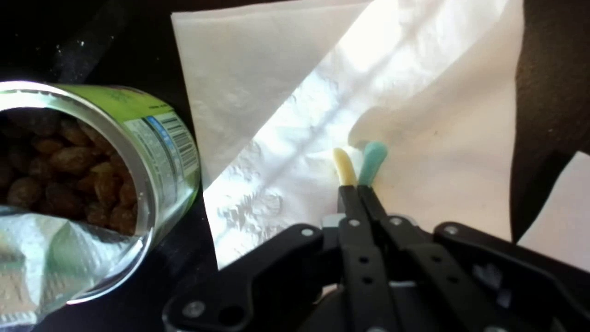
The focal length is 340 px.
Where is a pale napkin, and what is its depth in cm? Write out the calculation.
Location: (408, 85)
Edge pixels: (197, 139), (514, 109)
Size in pixels = sqrt((514 - 197)^2 + (139 - 109)^2) = 318 px
True size ≈ 16.9 cm
Depth = focal length * true size / size in pixels = 340 * 16.9 / 318 = 18.1 cm
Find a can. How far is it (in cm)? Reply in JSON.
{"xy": [140, 123], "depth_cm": 13.7}
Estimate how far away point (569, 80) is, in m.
0.17
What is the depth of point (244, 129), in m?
0.18
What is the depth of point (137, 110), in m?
0.14
